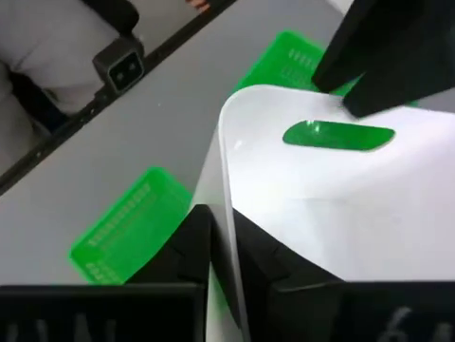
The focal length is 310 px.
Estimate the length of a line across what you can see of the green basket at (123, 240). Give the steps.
True size ≈ 12.0 cm
Edges: (85, 277), (179, 183)
Size in pixels = √((179 − 85)² + (277 − 183)²) = 133 px
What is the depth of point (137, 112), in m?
0.360
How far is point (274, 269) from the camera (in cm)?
6.3
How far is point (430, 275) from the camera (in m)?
0.165
